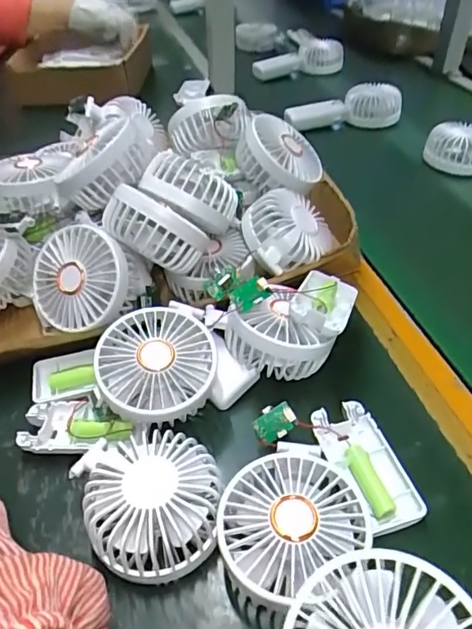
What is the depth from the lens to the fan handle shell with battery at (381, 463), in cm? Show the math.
Opposite edges: (323, 407), (398, 530)
Actual size parallel to the image plane ≈ 9.9 cm
Size in pixels = √((398 − 323)² + (530 − 407)²) = 144 px
Focal length ≈ 500 px
Distance = focal length × actual size / size in pixels = 500 × 9.9 / 144 = 34.4 cm
